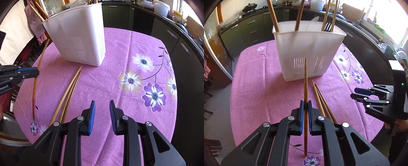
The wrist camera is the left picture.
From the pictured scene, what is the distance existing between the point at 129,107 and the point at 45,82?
255mm

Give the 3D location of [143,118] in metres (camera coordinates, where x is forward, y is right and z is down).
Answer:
(0.138, 0.090, 0.073)

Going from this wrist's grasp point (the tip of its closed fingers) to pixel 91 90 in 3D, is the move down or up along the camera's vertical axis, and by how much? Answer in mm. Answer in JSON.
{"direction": "up", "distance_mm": 22}

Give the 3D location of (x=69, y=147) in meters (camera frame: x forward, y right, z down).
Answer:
(0.041, -0.024, 0.047)

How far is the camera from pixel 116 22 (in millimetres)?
1236

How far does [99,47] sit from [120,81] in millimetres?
93

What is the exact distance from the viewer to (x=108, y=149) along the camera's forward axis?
0.118 m

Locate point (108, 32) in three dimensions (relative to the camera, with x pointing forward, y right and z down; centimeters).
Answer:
(30.1, 3.1, -23.3)

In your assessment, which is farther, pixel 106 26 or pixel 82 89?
pixel 106 26

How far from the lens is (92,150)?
11.9 centimetres

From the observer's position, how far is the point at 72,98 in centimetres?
17.7

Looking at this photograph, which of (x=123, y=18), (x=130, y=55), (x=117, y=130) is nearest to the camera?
(x=117, y=130)

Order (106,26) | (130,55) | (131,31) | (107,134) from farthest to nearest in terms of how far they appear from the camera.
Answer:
(106,26) → (131,31) → (130,55) → (107,134)

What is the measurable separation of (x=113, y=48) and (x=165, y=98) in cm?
21.9

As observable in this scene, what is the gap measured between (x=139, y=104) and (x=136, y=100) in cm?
1.1

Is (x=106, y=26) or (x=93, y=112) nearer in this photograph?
(x=93, y=112)

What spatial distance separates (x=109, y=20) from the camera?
1213mm

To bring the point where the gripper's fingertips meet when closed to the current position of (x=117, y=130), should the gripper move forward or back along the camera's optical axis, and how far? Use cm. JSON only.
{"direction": "back", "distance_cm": 6.4}

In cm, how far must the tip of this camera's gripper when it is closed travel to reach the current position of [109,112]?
3.7

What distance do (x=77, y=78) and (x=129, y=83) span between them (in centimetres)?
13.3

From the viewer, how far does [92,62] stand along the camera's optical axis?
0.657ft

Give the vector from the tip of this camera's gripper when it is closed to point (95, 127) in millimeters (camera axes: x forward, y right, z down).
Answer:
(14, -13, 51)

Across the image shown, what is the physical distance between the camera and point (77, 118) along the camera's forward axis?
77 millimetres

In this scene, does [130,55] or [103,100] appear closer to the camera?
[103,100]

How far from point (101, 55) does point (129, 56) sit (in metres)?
0.094

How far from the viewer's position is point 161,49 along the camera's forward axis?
230 mm

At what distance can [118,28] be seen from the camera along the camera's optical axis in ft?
4.541
